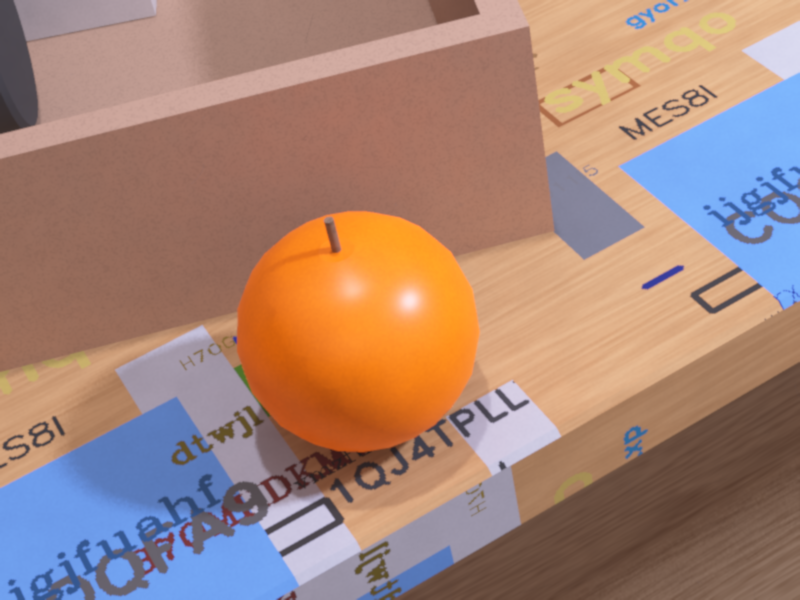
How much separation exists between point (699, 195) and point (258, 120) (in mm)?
139

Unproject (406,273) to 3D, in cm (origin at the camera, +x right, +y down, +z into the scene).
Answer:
(0.2, -0.7, 36.8)

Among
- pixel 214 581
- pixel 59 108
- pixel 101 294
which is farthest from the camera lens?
pixel 59 108

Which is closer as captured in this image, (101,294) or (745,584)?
(101,294)

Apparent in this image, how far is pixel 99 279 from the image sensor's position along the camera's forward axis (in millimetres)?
430

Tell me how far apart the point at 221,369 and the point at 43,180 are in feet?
0.246

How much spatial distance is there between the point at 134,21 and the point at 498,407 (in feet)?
0.816

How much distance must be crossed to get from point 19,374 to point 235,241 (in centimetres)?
7.8

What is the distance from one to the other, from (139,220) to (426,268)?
0.307ft

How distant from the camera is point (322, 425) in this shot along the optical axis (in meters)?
0.372

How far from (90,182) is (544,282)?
0.133 meters

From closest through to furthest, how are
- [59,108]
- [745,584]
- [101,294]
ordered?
[101,294], [59,108], [745,584]

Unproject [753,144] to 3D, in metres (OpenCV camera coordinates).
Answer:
(0.111, -0.049, 0.464)

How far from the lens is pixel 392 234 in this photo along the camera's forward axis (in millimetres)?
377

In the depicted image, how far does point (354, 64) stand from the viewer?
1.311ft

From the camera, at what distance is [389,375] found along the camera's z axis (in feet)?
1.192

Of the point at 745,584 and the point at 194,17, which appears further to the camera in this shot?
the point at 745,584

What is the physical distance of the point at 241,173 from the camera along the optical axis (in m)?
0.414

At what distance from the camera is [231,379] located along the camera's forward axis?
42.9 centimetres

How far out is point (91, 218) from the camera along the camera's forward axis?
0.415 m

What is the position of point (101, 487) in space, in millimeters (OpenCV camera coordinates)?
(-82, 51, 408)

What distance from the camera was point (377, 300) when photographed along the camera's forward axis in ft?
1.191

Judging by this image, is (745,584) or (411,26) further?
(745,584)
